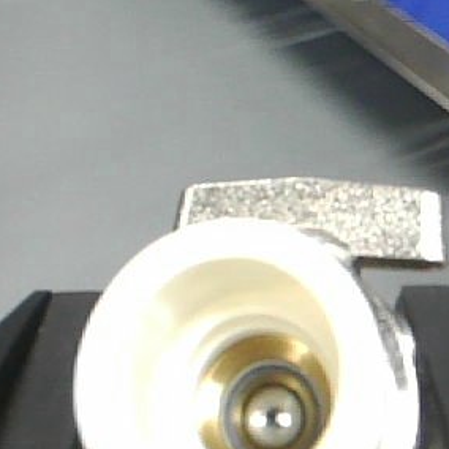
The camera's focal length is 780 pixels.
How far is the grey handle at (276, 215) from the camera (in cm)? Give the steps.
Real size: about 4.3 cm
Opposite edges: (180, 206), (443, 231)
Size in the image = sqrt((443 - 180)^2 + (231 - 206)^2) = 264 px
Distance = focal length * real size / size in the image = 780 * 4.3 / 264 = 12.7 cm
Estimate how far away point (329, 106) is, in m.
1.897
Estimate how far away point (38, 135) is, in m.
1.656
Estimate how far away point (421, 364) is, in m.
0.097
